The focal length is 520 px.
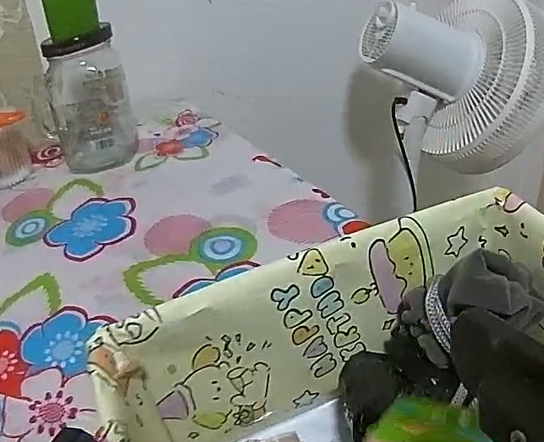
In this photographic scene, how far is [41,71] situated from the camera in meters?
0.566

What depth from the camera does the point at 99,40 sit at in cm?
45.9

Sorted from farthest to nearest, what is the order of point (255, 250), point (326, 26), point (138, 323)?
point (326, 26) > point (255, 250) > point (138, 323)

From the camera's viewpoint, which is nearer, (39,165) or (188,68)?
(39,165)

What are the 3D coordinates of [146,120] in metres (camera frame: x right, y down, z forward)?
(-0.152, -0.124, 0.616)

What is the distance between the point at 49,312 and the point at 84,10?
282 mm

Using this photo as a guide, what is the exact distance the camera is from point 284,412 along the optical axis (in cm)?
22.5

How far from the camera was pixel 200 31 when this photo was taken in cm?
65.5

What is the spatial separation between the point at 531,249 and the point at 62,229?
37.1 cm

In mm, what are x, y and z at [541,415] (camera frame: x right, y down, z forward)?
(43, 30, 71)

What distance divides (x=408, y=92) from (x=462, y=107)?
0.078 meters

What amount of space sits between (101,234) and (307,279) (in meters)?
0.263

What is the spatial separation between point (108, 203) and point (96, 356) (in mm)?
309

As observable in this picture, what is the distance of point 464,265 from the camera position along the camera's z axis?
7.50 inches

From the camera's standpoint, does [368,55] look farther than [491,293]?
Yes

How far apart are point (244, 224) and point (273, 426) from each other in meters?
0.199

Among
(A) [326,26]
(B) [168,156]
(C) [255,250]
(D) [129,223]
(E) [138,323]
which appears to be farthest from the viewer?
(A) [326,26]

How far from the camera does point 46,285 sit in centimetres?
36.6

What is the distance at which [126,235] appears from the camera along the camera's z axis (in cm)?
40.9

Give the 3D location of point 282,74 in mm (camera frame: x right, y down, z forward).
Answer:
(14, -216, 750)

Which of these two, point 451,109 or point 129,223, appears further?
point 451,109

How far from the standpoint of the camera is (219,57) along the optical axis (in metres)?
0.684

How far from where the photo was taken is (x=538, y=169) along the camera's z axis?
3.949 feet
